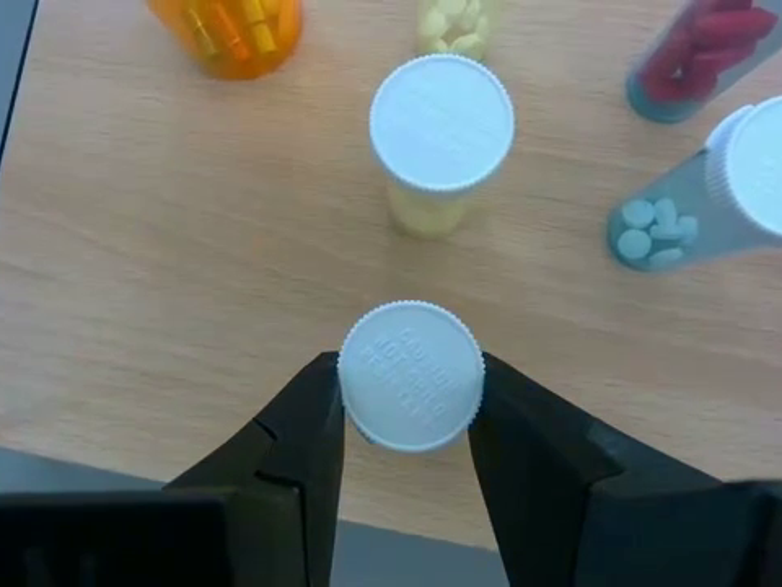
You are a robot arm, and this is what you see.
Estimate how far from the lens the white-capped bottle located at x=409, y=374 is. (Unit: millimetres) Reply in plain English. 94 millimetres or so.
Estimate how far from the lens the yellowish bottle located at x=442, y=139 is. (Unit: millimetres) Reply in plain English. 97 millimetres or so.
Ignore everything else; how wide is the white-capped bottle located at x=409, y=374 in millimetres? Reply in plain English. 26 millimetres wide.
